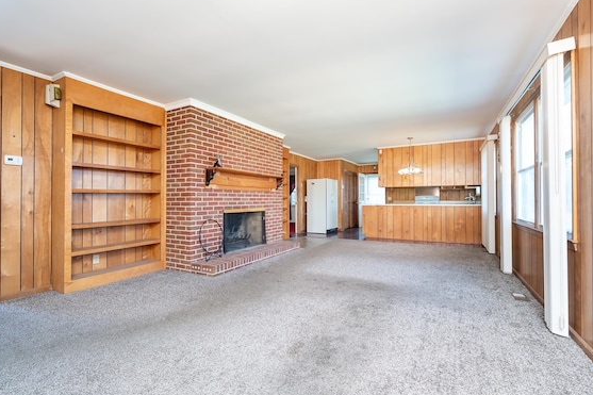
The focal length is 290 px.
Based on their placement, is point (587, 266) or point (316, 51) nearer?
point (587, 266)

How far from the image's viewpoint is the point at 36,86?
3.10m

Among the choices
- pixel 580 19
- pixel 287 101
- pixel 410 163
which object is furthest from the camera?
pixel 410 163

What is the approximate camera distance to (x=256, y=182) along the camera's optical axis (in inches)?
203

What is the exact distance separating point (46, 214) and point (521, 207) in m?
5.72

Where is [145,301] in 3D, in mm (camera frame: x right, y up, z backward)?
(-1454, -1002, -2810)

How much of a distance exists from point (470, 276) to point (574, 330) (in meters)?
1.68

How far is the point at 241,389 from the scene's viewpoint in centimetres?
150

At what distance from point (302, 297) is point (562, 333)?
6.57 ft

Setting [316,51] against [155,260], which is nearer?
[316,51]

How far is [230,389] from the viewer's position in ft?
4.93

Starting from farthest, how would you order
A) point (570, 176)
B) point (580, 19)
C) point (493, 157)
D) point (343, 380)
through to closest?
point (493, 157) > point (570, 176) > point (580, 19) > point (343, 380)

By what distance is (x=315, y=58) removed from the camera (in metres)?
2.79

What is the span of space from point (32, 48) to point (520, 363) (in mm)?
4450

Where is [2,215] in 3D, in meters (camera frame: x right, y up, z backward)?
(-2.90, -0.18, -2.87)

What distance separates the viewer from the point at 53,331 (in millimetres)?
2188

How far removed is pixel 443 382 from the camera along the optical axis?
5.10 ft

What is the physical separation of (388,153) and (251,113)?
4.25 metres

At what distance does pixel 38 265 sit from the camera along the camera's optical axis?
3.12 metres

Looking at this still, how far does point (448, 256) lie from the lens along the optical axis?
5011 mm

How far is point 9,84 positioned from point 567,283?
5.19 m

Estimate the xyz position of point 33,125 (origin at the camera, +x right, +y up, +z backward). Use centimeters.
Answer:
(-279, 77, -308)

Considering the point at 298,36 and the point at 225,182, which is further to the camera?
the point at 225,182
